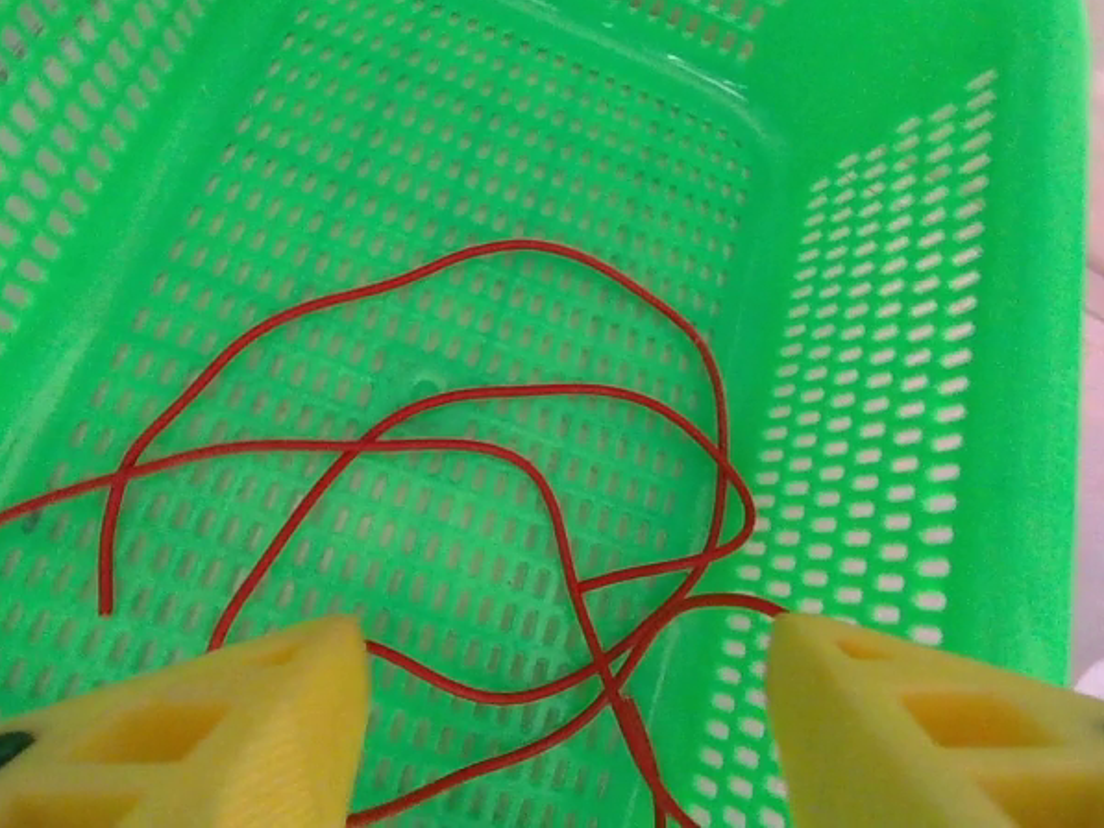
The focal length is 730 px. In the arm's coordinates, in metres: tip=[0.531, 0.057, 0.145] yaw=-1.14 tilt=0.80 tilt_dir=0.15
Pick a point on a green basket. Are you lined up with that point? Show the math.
Green basket: at (886, 311)
Spot straight below the gripper: (452, 637)
Offset right in the picture ≈ 0.109 m
Offset up in the picture ≈ 0.084 m
Picture right, in the arm's axes = (cos(yaw), sin(yaw)) = (cos(-1.14), sin(-1.14)) = (0.418, -0.909)
Picture up, in the arm's axes = (-sin(yaw), cos(yaw)) = (0.909, 0.418)
Move = offset right * picture right + offset up * picture up = 0.109 * (0.418, -0.909) + 0.084 * (0.909, 0.418) = (0.122, -0.064) m
Goal = tip + move = (0.531, 0.057) + (0.122, -0.064) = (0.653, -0.007) m
Distance to move = sqrt(0.122^2 + (-0.064)^2) = 0.138 m
Lined up (within 0.02 m)? 0.138 >= 0.02, so no
